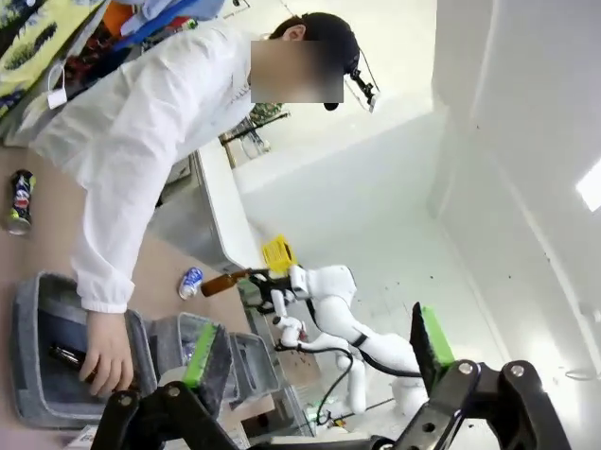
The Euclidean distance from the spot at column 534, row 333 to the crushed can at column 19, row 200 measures 3.3 metres.
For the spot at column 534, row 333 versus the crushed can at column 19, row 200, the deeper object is the spot at column 534, row 333.
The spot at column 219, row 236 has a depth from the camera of 1.6 metres.
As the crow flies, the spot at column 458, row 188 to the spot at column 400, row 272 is 1.2 metres.
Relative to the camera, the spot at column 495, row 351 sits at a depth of 3.0 metres.
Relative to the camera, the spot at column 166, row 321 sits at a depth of 0.7 metres.
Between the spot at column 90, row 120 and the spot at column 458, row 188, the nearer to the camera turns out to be the spot at column 90, row 120.
